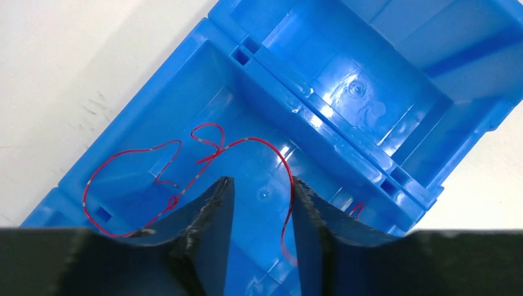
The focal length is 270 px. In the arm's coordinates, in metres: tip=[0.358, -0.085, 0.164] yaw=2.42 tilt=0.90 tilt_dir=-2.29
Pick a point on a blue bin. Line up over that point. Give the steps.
Blue bin: at (364, 105)
Spot straight below the gripper: (263, 170)
Offset right in the picture ≈ 0.109 m
Offset up in the picture ≈ 0.072 m
Picture right, in the arm's axes = (cos(yaw), sin(yaw)) = (cos(2.42), sin(2.42)) = (-0.751, 0.661)
Picture up, in the arm's axes = (-sin(yaw), cos(yaw)) = (-0.661, -0.751)
Move = offset right × picture right + offset up × picture up = 0.109 × (-0.751, 0.661) + 0.072 × (-0.661, -0.751) = (-0.129, 0.018) m
New position = tip + move = (0.358, -0.085) + (-0.129, 0.018) = (0.229, -0.067) m
Length of the move = √((-0.129)² + 0.018²) = 0.130 m
Lined up before the move (within 0.02 m)? 0.130 ≥ 0.02, so no
